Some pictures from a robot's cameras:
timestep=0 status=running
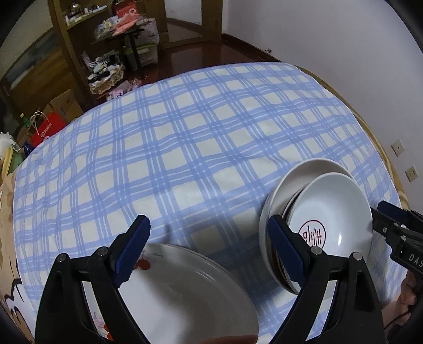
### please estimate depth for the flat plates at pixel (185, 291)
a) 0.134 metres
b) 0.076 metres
a

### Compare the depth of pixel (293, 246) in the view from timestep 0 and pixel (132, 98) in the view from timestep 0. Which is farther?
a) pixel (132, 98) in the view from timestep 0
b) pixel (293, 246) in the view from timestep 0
a

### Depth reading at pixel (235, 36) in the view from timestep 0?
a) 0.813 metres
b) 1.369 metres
b

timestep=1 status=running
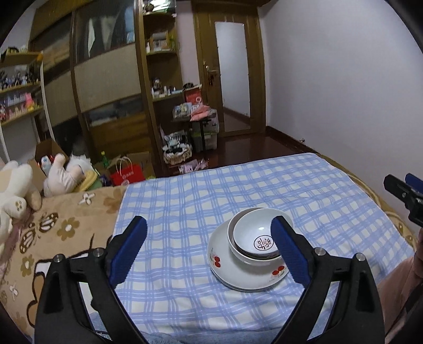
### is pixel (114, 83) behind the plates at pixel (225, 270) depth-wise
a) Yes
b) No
a

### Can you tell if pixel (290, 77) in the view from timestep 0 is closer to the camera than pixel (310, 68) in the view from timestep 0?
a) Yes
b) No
a

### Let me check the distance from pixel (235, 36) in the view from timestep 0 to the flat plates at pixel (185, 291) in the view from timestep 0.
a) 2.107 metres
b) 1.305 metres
a

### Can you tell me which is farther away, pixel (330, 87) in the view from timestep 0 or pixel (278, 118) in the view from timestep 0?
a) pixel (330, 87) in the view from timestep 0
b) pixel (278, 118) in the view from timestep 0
a

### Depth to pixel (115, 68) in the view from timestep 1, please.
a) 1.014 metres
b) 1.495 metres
a

